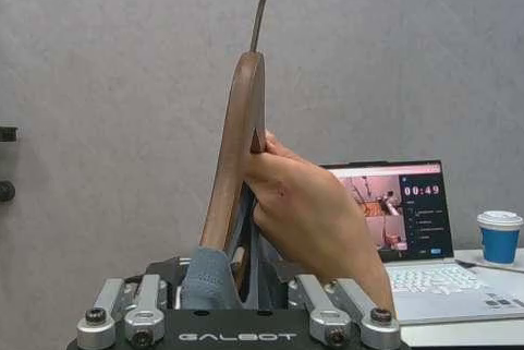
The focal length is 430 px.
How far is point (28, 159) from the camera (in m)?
1.230
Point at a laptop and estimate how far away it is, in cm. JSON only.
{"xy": [395, 209], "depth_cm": 98.2}
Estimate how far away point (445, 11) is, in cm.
110.8
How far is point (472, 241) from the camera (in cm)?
116.5
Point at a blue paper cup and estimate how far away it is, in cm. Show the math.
Pixel: (498, 236)
Edge pixels: (500, 210), (500, 264)
Apparent size = 264 − 210 = 54 px
Real size ≈ 12.4 cm
Depth = focal length × real size ÷ apparent size = 430 × 12.4 ÷ 54 = 98.7 cm
